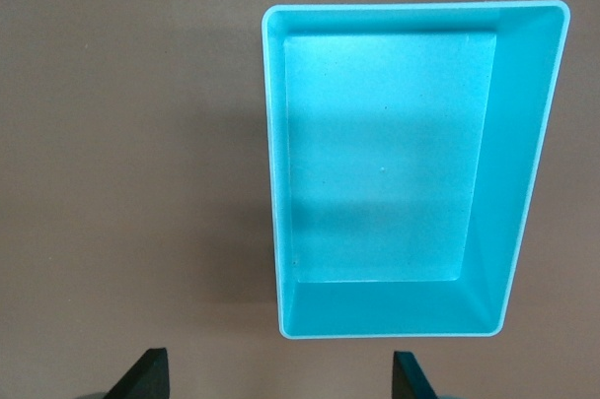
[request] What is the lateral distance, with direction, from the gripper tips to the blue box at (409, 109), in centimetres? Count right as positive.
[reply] 12.3
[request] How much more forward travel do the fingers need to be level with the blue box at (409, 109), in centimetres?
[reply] 27.5
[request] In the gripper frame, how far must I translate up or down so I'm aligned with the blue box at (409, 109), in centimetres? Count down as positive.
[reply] -15.3
